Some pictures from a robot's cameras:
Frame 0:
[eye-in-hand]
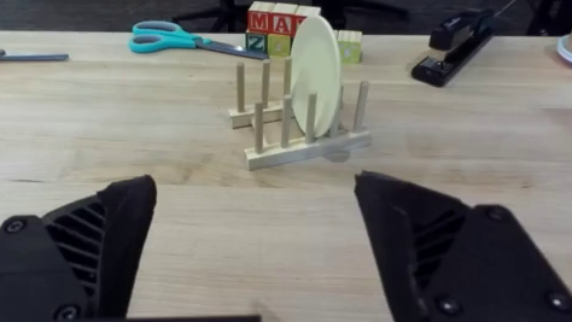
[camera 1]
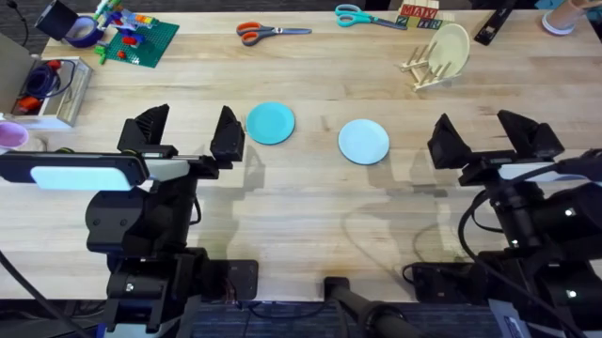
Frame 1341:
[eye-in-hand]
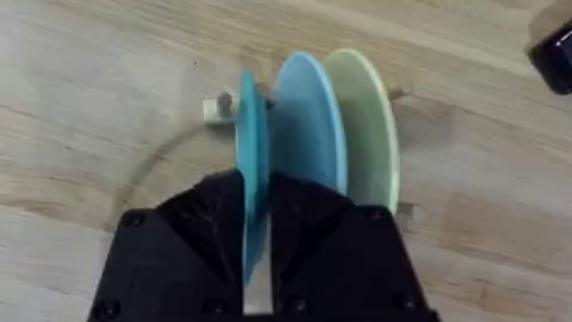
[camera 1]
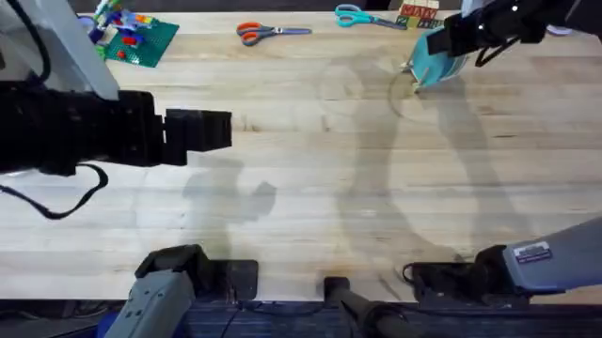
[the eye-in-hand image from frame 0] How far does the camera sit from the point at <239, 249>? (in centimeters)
35.0
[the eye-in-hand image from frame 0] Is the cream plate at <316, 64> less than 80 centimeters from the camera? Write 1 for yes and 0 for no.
1
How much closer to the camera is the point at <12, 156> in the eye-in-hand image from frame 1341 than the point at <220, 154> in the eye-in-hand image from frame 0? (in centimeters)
15.4
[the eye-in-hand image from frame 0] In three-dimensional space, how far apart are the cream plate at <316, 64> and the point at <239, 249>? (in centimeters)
18.5
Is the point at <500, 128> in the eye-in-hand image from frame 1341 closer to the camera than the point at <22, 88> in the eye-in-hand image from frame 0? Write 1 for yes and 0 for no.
1
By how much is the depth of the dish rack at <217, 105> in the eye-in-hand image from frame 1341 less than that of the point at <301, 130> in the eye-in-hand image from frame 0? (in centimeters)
17.8
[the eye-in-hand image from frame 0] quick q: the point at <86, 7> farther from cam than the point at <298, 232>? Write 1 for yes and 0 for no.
1
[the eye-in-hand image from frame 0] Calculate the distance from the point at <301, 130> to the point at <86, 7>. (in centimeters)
294.3
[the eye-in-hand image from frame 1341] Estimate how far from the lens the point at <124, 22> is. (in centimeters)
29.0
